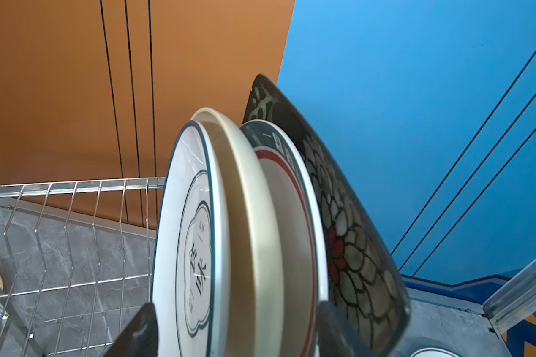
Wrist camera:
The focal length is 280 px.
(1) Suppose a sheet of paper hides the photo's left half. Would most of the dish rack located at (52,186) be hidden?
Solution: yes
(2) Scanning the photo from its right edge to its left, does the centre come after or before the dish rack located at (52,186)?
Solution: before
